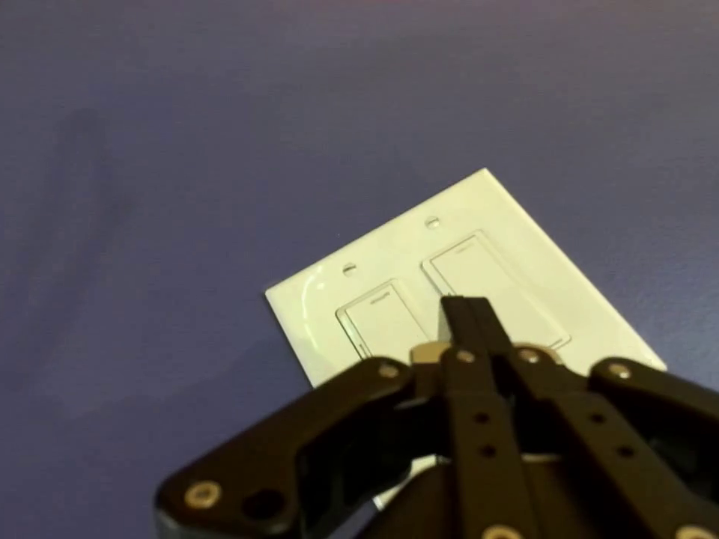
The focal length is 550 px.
Input: Quick one: depth of the white two-switch plate at pixel (x=364, y=250) in cm? Return JSON.
Output: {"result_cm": 27.2}
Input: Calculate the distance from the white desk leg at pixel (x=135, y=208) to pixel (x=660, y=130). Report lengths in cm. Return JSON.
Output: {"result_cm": null}
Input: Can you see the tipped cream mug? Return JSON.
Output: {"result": false}
